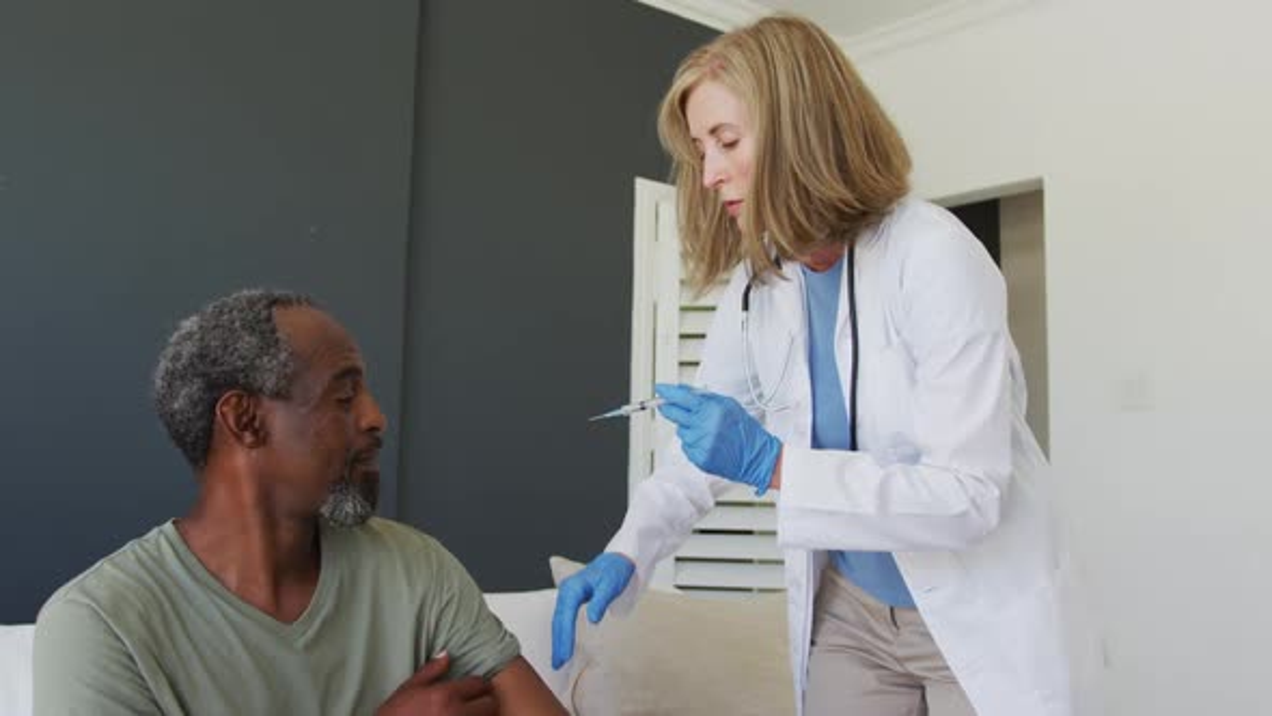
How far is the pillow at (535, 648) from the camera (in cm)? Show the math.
Opposite edges: (545, 589), (565, 705)
True size ≈ 18.8 cm
Apparent size = √((565 - 545)² + (705 - 589)²) = 118 px
Focal length ≈ 1050 px
Distance = focal length × true size / apparent size = 1050 × 18.8 / 118 = 167.3 cm
